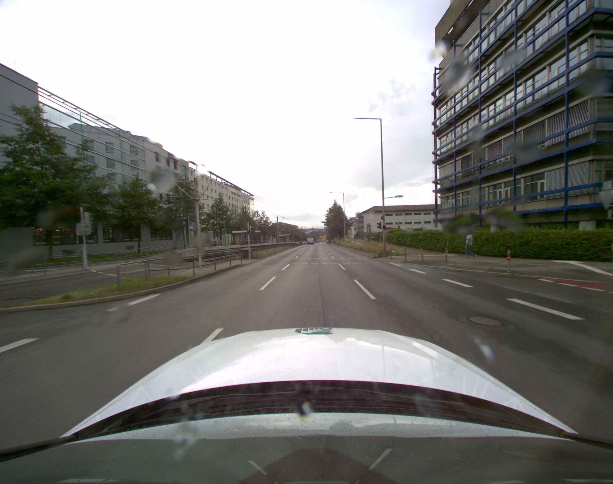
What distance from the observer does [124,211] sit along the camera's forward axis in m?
34.2

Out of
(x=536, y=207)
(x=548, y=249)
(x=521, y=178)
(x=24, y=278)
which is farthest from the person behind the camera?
(x=521, y=178)

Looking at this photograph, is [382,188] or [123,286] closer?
[123,286]

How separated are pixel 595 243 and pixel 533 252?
2557 millimetres

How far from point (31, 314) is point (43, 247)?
125ft

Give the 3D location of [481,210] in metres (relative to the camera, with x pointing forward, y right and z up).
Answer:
(22.49, 16.76, 2.96)

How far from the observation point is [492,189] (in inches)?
877

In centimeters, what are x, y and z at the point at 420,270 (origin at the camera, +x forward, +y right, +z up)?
(1094, 524, -140)

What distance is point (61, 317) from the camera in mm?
4929

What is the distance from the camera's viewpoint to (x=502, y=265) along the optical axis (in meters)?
11.1

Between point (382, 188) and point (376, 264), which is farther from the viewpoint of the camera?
point (382, 188)

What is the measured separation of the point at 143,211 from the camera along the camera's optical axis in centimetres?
3457

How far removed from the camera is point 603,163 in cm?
1455

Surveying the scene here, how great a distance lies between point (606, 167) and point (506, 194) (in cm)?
622

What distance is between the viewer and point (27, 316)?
5.19 metres

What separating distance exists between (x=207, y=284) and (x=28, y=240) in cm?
3793

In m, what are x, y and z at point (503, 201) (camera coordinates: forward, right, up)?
(20.70, 17.40, 3.48)

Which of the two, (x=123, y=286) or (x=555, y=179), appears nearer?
(x=123, y=286)

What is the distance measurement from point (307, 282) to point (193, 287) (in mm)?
3919

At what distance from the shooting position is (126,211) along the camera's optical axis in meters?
34.2

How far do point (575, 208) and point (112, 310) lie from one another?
2501 centimetres

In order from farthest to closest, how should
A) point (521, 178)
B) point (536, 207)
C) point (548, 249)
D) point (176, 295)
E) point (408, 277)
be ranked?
1. point (521, 178)
2. point (536, 207)
3. point (548, 249)
4. point (408, 277)
5. point (176, 295)

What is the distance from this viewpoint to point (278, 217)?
55.6 m
